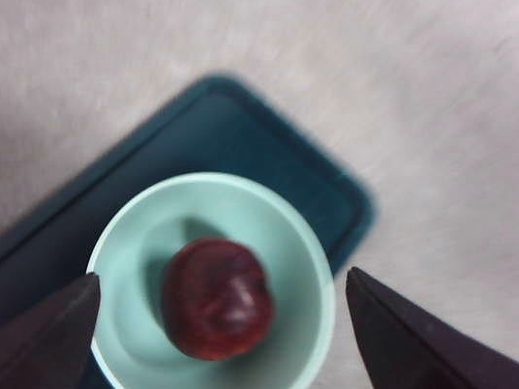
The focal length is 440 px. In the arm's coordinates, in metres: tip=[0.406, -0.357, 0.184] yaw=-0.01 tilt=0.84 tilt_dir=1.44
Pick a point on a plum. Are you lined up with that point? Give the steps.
Plum: pixel (215, 298)
Where the gripper would land if it went straight down: (199, 332)
Offset right in the image ≈ 0.006 m
Offset up in the image ≈ 0.015 m
Image right, in the arm's axes = (cos(yaw), sin(yaw)) = (cos(-0.01), sin(-0.01)) = (1.000, -0.010)
Image up, in the arm's axes = (-sin(yaw), cos(yaw)) = (0.010, 1.000)
Move = offset right · image right + offset up · image up = 0.006 · (1.000, -0.010) + 0.015 · (0.010, 1.000) = (0.006, 0.015) m
Goal = tip + move = (0.406, -0.357) + (0.006, 0.015) = (0.412, -0.342) m
Distance to move = √(0.006² + 0.015²) = 0.016 m
Lined up (within 0.02 m)? 0.016 < 0.02, so yes
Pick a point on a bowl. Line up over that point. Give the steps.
Bowl: pixel (125, 235)
Where the gripper would land if it went straight down: (199, 332)
Offset right in the image ≈ -0.042 m
Offset up in the image ≈ 0.051 m
Image right, in the arm's axes = (cos(yaw), sin(yaw)) = (cos(-0.01), sin(-0.01)) = (1.000, -0.010)
Image up, in the arm's axes = (-sin(yaw), cos(yaw)) = (0.010, 1.000)
Move = offset right · image right + offset up · image up = -0.042 · (1.000, -0.010) + 0.051 · (0.010, 1.000) = (-0.041, 0.051) m
Goal = tip + move = (0.406, -0.357) + (-0.041, 0.051) = (0.365, -0.306) m
Distance to move = √((-0.041)² + 0.051²) = 0.065 m
Lined up to begin with (within 0.02 m)? 0.065 ≥ 0.02, so no
